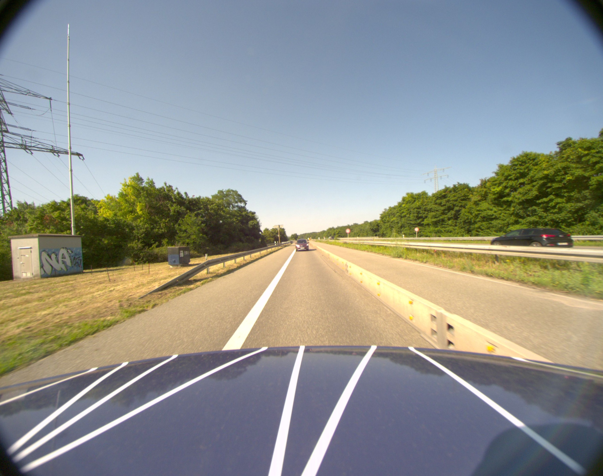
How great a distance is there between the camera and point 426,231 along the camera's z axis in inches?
1704

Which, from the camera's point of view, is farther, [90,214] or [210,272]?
[90,214]

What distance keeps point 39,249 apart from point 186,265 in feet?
29.9

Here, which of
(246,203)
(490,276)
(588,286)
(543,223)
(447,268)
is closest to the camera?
(588,286)

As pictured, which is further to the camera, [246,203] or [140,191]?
[246,203]

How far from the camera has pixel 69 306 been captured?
611cm

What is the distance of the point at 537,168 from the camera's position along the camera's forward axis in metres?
21.3

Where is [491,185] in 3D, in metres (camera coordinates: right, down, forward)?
(22.91, -6.68, 25.64)

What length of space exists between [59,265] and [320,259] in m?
18.5

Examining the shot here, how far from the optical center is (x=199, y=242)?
28.7 meters

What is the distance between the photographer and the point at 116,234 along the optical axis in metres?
23.2

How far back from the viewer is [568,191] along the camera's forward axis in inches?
755

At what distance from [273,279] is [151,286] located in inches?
190

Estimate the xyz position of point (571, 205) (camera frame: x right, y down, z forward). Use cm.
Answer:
(2440, -315, 1923)

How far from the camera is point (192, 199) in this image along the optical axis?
1206 inches

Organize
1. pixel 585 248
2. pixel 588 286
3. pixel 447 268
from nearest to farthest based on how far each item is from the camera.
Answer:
pixel 588 286 → pixel 447 268 → pixel 585 248

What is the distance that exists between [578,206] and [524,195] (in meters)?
3.99

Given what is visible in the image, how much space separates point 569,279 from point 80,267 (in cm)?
2673

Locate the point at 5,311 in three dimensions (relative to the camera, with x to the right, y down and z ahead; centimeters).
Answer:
(-846, 202, 603)

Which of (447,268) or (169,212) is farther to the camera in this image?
(169,212)

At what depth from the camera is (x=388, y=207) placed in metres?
58.7

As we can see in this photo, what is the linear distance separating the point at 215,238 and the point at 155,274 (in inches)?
983

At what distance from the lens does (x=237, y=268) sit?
1239cm
